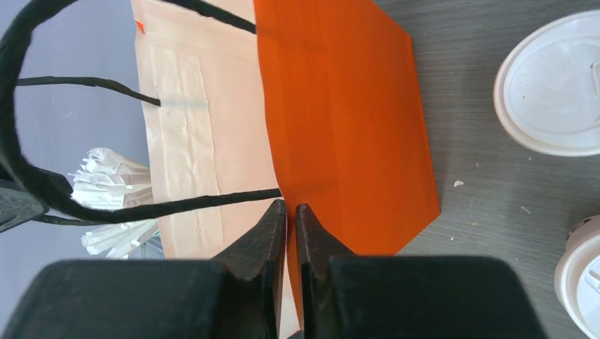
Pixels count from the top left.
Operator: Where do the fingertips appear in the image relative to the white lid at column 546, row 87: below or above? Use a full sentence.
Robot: The fingertips appear below the white lid at column 546, row 87 in the image.
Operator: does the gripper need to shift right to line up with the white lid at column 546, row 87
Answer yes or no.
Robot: Yes
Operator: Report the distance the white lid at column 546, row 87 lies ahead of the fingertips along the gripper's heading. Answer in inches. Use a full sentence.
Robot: Only counting the approach direction, the white lid at column 546, row 87 is forward of the fingertip plane by 3.4 inches.
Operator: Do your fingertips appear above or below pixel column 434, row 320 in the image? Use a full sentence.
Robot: The fingertips appear above pixel column 434, row 320 in the image.
